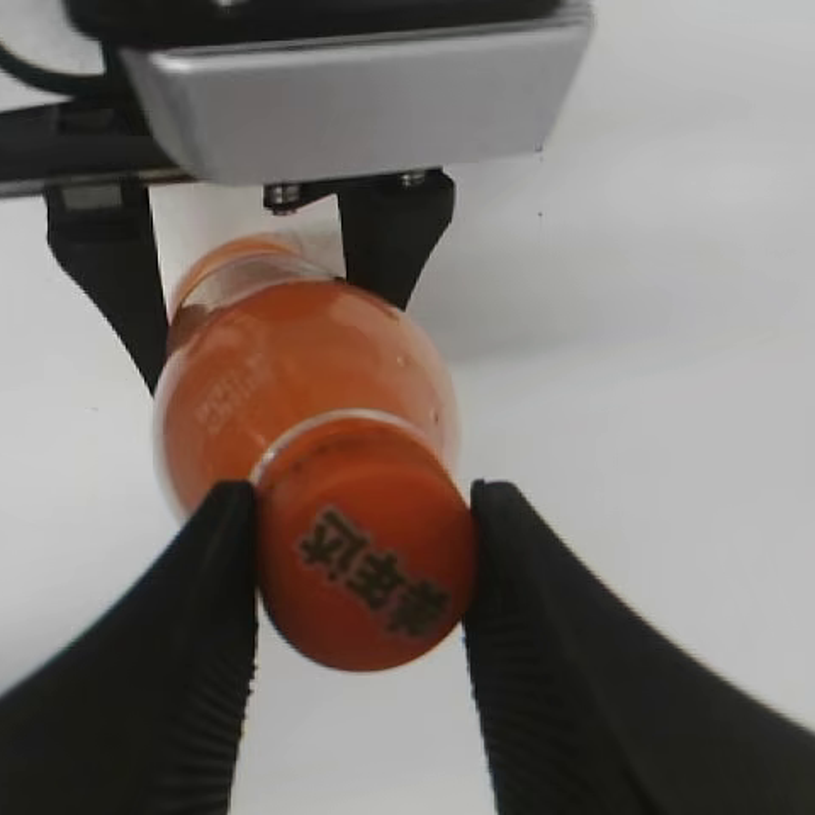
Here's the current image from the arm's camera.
**Question:** Distance, please: fingertips to the cap near column 367, row 569. Reply in plain English.
**Answer:** About 0.6 inches straight-line.

